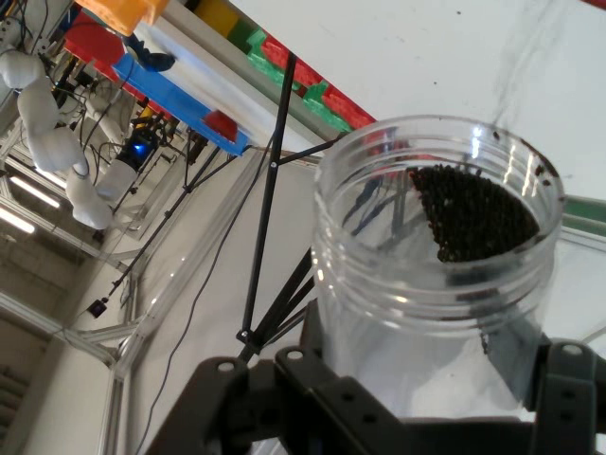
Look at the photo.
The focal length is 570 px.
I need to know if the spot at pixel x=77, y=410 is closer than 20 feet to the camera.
Yes
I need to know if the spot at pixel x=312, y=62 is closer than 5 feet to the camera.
Yes
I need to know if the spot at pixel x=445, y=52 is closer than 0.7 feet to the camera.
No
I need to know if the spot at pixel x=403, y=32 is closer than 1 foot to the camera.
No
